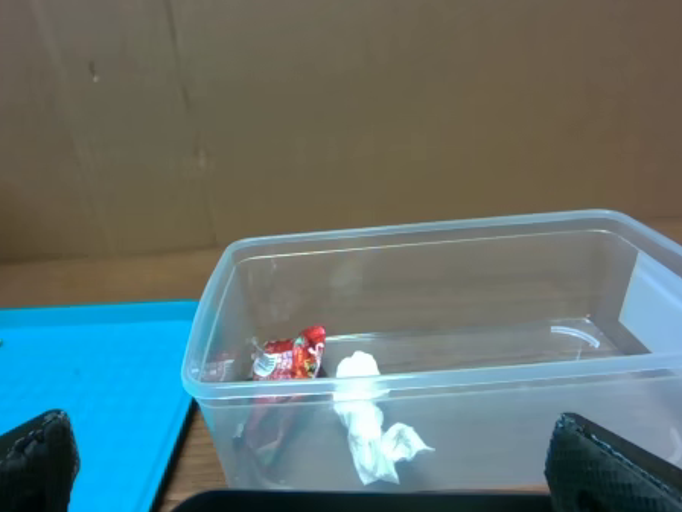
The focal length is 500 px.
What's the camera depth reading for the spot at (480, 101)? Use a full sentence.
In camera coordinates, the spot at (480, 101) has a depth of 0.574 meters.
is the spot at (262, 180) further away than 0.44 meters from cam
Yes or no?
Yes.
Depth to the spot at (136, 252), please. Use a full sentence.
Looking through the camera, the spot at (136, 252) is about 0.643 meters away.
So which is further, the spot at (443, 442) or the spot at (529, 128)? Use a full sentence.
Given the spot at (443, 442) and the spot at (529, 128), the farther one from the lens is the spot at (529, 128).
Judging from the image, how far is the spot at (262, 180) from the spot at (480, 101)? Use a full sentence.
As the crow flies, the spot at (262, 180) to the spot at (480, 101) is 0.270 meters.
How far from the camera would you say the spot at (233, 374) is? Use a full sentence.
The camera is separated from the spot at (233, 374) by 0.348 meters.
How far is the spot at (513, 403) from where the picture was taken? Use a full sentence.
As far as I can tell, the spot at (513, 403) is 0.261 meters from the camera.
